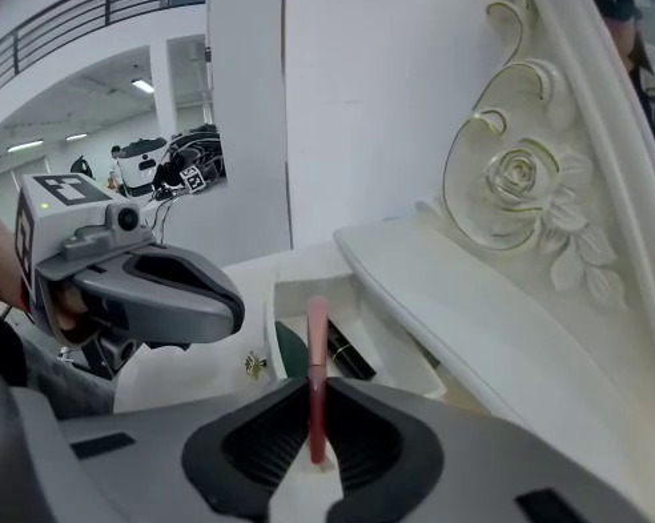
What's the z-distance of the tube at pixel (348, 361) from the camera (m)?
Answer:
Roughly 0.170 m from the viewpoint.
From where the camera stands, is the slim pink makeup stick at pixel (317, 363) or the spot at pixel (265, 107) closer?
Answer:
Closer: the slim pink makeup stick at pixel (317, 363)
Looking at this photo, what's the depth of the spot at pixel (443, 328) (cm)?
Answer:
Close to 12.3 cm.
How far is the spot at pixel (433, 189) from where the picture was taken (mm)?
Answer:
261 mm, roughly.
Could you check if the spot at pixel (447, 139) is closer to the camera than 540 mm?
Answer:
yes
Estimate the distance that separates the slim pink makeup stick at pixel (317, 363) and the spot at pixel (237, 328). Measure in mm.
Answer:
Roughly 51 mm in a straight line.
